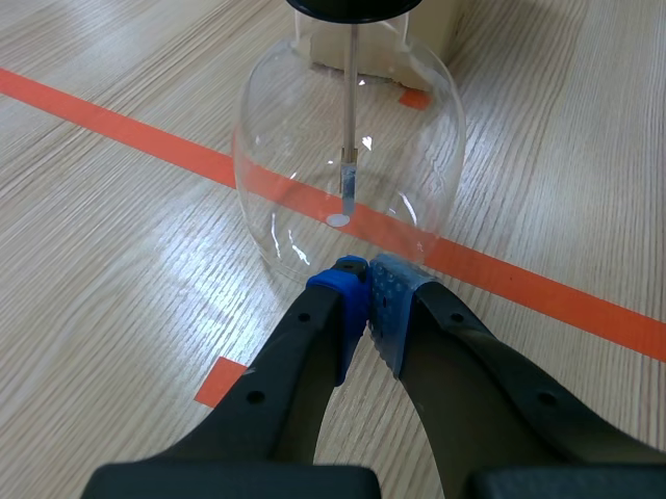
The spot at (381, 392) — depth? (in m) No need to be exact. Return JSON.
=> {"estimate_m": 0.16}
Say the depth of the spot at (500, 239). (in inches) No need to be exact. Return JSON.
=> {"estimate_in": 8}
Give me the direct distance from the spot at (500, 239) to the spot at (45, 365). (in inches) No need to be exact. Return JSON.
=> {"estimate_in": 8}
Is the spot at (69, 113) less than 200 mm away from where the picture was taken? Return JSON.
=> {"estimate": false}
